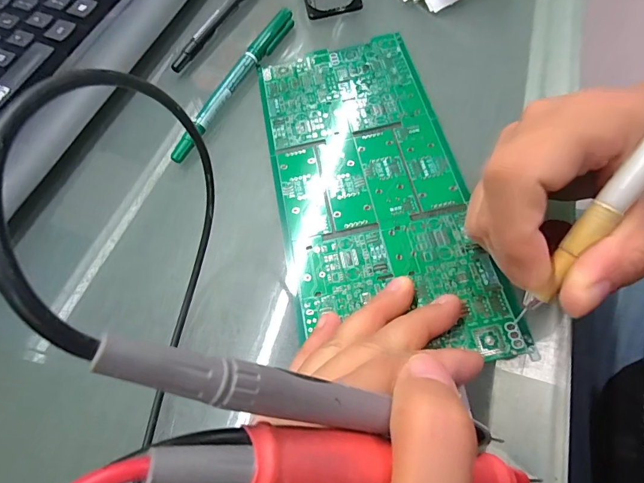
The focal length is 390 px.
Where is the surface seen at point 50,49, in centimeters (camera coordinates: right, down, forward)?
(-17.6, -12.5, 26.1)

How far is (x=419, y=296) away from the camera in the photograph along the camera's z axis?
0.603ft

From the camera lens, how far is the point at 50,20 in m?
0.27

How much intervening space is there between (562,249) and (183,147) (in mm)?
206

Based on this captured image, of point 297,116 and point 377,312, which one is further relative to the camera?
point 297,116

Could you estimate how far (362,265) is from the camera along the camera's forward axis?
19.5 cm

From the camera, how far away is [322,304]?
7.41 inches

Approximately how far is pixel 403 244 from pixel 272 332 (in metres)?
0.08

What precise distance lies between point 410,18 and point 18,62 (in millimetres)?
262

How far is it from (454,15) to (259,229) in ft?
0.67

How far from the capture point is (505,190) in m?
0.13

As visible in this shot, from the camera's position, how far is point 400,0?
0.948 ft

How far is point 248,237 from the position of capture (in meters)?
0.21

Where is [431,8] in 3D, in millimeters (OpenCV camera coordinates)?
(78, -166, 280)

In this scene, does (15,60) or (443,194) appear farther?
(15,60)

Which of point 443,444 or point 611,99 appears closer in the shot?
point 443,444

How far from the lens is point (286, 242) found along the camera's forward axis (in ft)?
0.68

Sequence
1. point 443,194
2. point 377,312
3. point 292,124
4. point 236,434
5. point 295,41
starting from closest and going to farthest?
1. point 236,434
2. point 377,312
3. point 443,194
4. point 292,124
5. point 295,41

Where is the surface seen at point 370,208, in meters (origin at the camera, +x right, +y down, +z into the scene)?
(0.026, -0.017, 0.209)

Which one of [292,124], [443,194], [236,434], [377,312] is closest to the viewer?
[236,434]

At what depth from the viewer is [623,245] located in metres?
0.13

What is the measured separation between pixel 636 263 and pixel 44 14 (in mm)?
366

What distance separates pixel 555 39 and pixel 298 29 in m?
0.17
